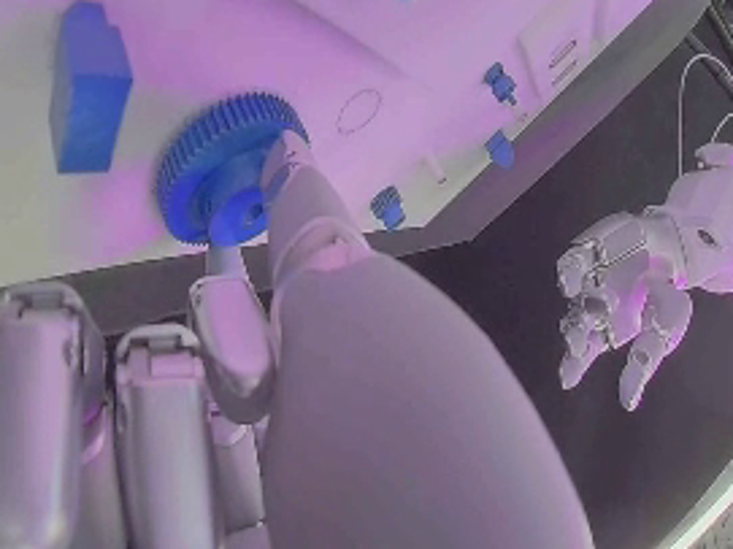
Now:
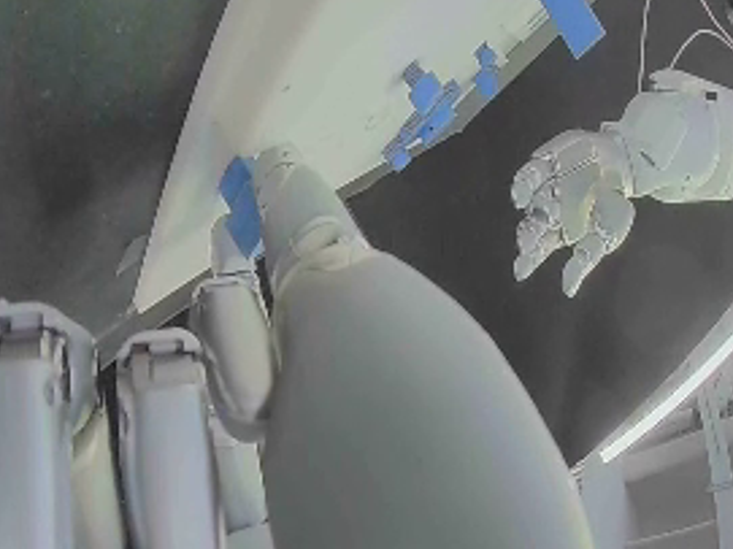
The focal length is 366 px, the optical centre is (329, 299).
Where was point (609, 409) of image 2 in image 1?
out of view
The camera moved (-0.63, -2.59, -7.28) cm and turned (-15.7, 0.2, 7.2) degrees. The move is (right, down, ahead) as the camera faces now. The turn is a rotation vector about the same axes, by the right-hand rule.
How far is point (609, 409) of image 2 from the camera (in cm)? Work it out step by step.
Same point in image 1: out of view, so can't triangulate
Depth ≈ 105.0 cm
